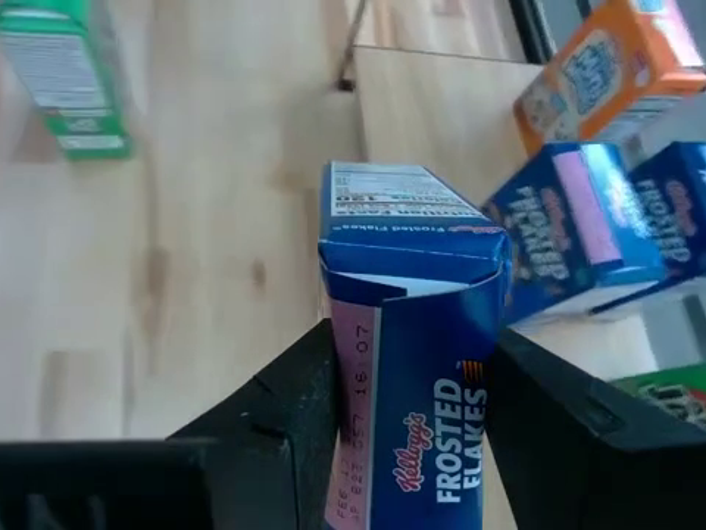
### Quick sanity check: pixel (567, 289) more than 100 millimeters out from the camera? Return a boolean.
true

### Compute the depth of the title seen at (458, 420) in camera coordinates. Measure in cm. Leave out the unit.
9.1

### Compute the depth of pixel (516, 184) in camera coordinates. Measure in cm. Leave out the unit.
24.9

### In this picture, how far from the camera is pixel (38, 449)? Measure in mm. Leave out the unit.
37

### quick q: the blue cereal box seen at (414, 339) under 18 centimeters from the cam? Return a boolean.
true

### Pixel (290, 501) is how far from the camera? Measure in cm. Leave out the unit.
6.3

